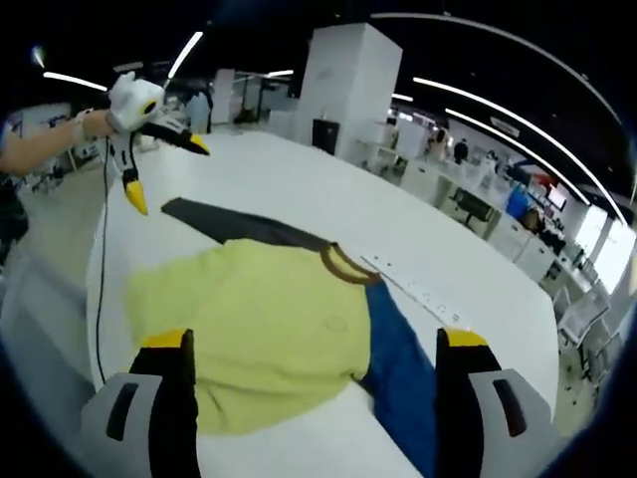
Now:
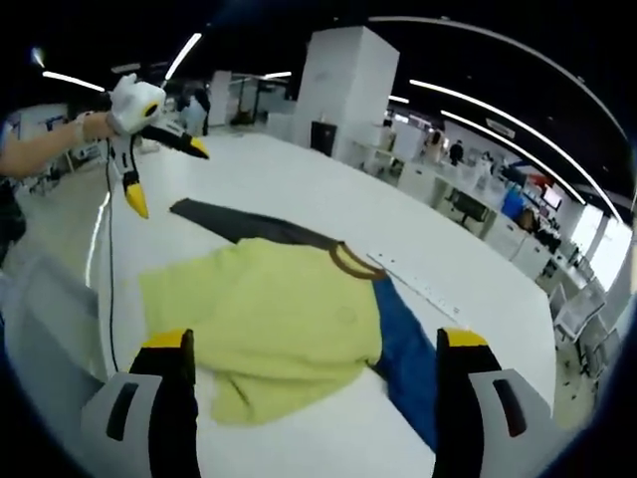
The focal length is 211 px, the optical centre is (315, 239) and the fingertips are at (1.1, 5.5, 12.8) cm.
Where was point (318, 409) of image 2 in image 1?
[297, 423]
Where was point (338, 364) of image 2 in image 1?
[322, 377]
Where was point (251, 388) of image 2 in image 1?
[227, 399]
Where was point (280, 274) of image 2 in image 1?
[266, 277]
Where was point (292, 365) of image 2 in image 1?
[272, 376]
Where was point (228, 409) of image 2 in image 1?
[204, 419]
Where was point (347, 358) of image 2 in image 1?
[332, 371]
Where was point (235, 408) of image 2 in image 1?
[211, 418]
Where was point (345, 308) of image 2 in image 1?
[335, 315]
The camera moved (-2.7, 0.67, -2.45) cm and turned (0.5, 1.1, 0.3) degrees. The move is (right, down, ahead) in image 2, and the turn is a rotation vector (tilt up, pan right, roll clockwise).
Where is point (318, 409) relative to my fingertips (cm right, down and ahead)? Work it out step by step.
In image 1: (297, 423)
Lens distortion: too large to triangulate
Depth by eye ≈ 19.9 cm
Right of the camera ≈ 0.4 cm
Down from the camera ≈ 21.2 cm
Offset = (right, down, depth) - fingertips = (0.4, 21.2, 19.9) - (1.1, 5.5, 12.8) = (-0.7, 15.7, 7.1) cm
Is that point where the fingertips would close? no
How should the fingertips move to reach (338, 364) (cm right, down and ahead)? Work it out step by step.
In image 1: (322, 377)
Lens distortion: too large to triangulate
Depth by eye ≈ 25.5 cm
Right of the camera ≈ 3.3 cm
Down from the camera ≈ 17.5 cm
Offset = (right, down, depth) - fingertips = (3.3, 17.5, 25.5) - (1.1, 5.5, 12.8) = (2.2, 12.0, 12.7) cm
Is that point where the fingertips would close? no
